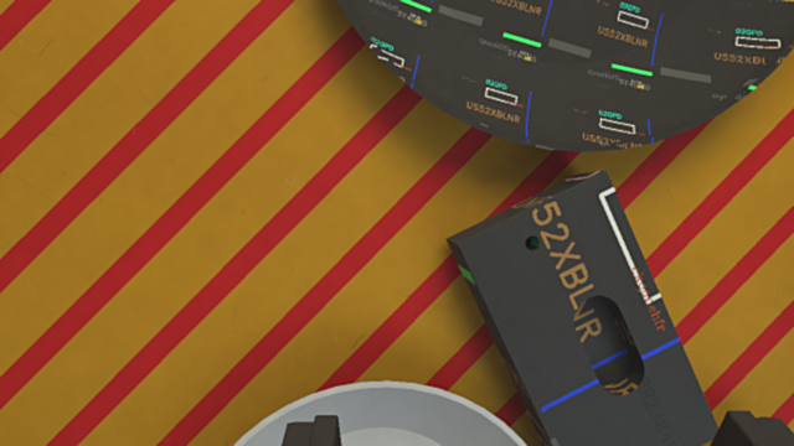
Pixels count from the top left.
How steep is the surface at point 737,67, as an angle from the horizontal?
29 deg
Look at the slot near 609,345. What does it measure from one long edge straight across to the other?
2.2 centimetres
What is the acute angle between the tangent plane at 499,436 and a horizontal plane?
36 deg
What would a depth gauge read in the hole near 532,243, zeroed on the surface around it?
1.0 centimetres
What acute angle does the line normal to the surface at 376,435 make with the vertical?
0 deg
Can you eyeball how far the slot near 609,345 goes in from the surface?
1.1 centimetres
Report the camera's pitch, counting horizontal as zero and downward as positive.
85 deg
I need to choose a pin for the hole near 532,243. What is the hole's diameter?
0.6 centimetres
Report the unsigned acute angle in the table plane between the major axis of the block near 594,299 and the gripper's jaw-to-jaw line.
65 deg
